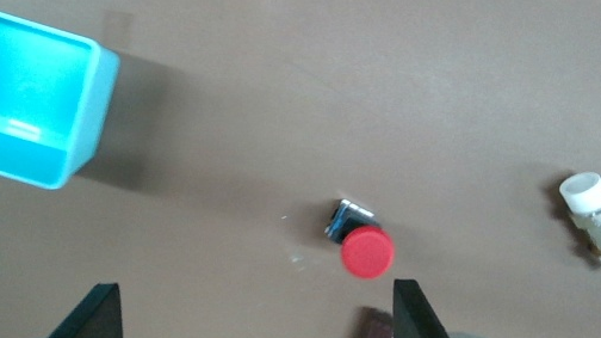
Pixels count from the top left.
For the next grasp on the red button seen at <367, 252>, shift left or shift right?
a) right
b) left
a
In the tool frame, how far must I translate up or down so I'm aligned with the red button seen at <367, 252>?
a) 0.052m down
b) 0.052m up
a
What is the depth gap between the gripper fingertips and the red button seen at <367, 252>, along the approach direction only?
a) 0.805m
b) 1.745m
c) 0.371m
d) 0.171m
d
